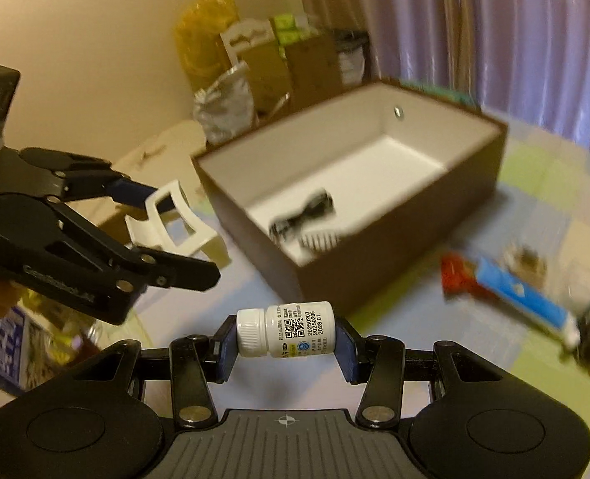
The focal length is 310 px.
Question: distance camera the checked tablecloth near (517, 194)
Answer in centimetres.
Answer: 37.5 cm

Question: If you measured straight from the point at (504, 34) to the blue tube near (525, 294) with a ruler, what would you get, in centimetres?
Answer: 132.1 cm

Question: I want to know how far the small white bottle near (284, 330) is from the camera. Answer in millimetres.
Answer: 121 mm

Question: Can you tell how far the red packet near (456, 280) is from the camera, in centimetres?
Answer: 28.5 cm

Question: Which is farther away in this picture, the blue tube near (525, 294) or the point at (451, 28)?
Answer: The point at (451, 28)

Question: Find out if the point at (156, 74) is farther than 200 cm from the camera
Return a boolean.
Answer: False

